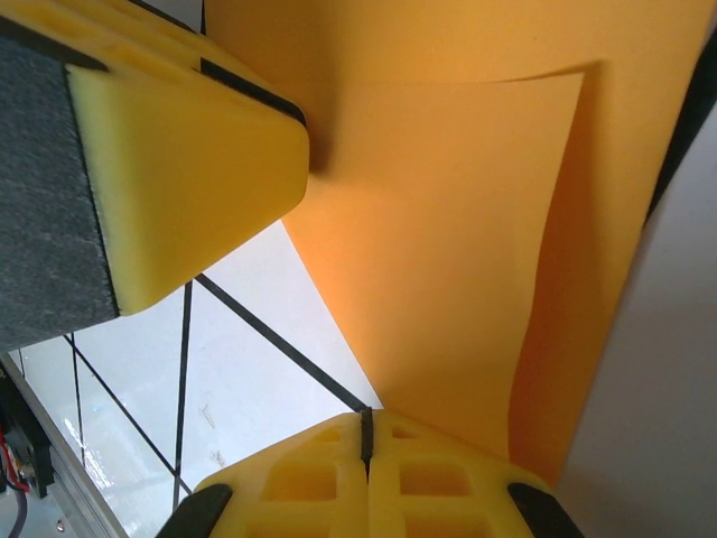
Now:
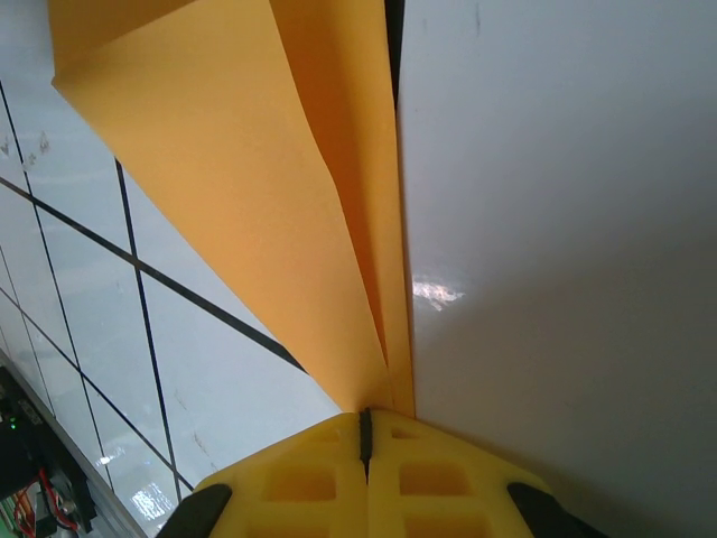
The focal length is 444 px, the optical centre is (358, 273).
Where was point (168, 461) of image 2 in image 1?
[172, 466]
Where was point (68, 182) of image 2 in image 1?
hidden
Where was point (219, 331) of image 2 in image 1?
[287, 370]
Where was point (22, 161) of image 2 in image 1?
hidden
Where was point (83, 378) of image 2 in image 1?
[76, 354]
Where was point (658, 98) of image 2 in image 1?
out of view
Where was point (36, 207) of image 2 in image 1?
hidden
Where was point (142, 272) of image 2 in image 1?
[194, 280]
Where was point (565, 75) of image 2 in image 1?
out of view
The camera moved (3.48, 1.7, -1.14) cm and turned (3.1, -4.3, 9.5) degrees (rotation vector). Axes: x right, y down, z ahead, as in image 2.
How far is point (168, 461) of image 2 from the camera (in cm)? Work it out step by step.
Same point in image 1: (172, 466)
Lens distortion: small
Without the rotation = (172, 466) rotated by (-3.1, 4.3, -9.5) degrees = (241, 515)
Parallax in x = 241 - 168 = 73 px
Pixels from centre = 241 - 358 = -117 px
Depth = (focal length * move right - pixels from centre * move ahead) / parallax = (444 * 3.48 - (-117) * (-1.14)) / 73 = (1545.12 - 133.38) / 73 = 1411.74 / 73 = 19.3 cm
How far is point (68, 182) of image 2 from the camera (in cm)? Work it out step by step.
Same point in image 1: hidden, so can't triangulate
Depth by eye: about 16.7 cm
